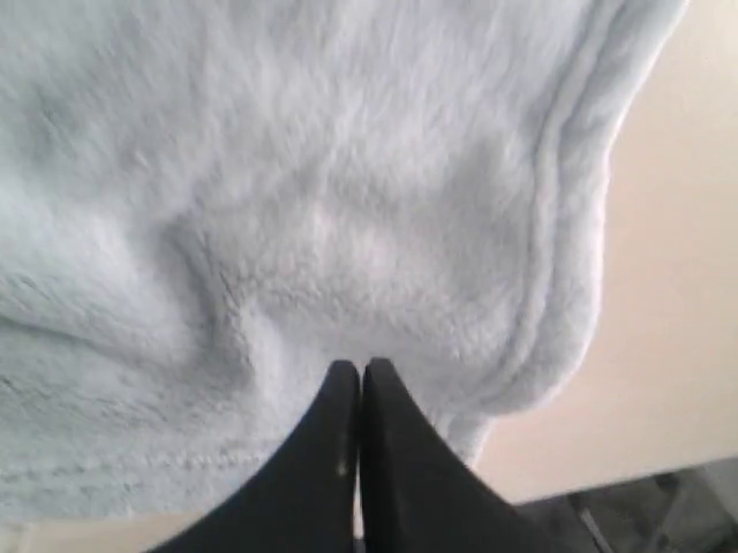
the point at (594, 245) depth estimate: 7 inches
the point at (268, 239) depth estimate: 6 inches
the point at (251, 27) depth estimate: 5 inches
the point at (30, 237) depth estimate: 5 inches
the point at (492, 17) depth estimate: 5 inches
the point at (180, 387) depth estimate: 6 inches
